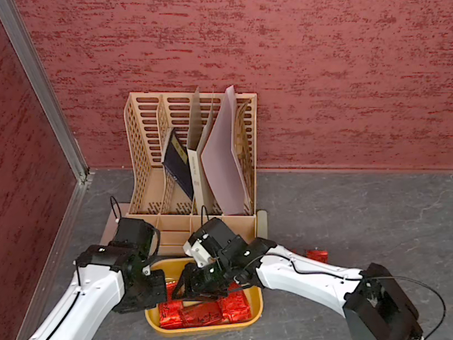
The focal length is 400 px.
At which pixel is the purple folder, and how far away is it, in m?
(221, 158), 0.965 m
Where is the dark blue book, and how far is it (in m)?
(176, 159), 1.015 m
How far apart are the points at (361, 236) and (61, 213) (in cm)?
86.8
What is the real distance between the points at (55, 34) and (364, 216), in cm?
90.5
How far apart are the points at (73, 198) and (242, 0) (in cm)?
76.4
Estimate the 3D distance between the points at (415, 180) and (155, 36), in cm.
83.8
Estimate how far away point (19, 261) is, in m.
0.960
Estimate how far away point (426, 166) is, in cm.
126.7
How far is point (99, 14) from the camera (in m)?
0.898
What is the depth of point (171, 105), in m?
1.065
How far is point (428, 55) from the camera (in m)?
0.976
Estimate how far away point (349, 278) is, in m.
0.592
